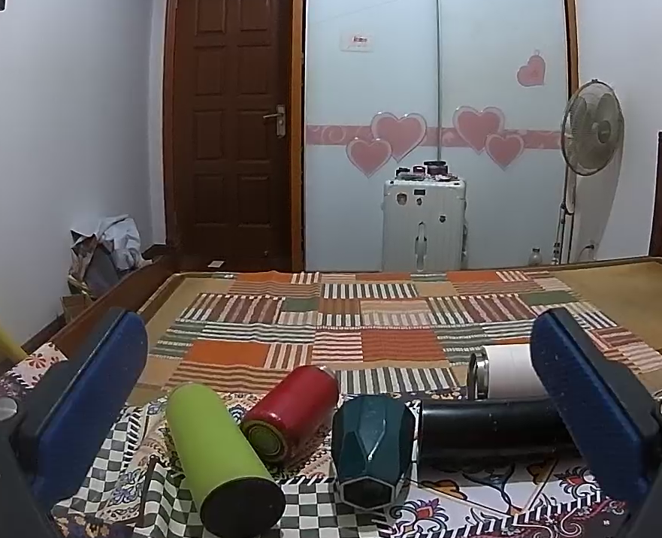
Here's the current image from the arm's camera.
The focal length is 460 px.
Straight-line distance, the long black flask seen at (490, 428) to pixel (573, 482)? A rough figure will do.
Around 10 cm.

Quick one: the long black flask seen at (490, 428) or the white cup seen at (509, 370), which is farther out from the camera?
The white cup.

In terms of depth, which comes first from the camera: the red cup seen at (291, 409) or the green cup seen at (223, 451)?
The green cup.

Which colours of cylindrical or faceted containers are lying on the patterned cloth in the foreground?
The containers are lime green, red, dark teal, black and white.

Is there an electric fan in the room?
Yes, an electric fan stands on the right side of the room.

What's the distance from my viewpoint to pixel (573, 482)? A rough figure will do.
Around 35 cm.

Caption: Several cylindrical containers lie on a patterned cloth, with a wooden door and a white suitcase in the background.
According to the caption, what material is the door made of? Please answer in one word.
Wood

